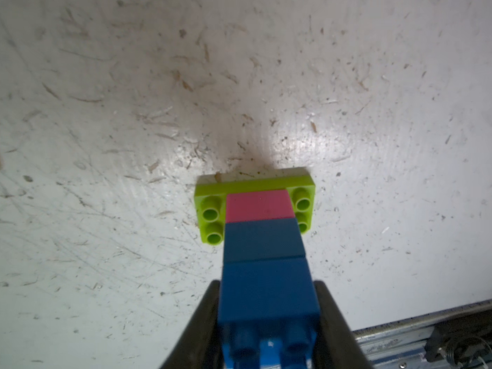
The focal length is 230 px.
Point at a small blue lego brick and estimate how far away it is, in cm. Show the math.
Position in the image: (270, 238)
Opposite edges: (224, 243), (301, 237)
Size in pixels = √((301 − 224)² + (243 − 237)²) = 77 px
Actual size ≈ 3.0 cm
Distance = focal length × actual size / size in pixels = 230 × 3.0 / 77 = 9.0 cm
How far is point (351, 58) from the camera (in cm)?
10.4
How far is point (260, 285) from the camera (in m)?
0.076
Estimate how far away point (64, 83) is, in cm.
9.1
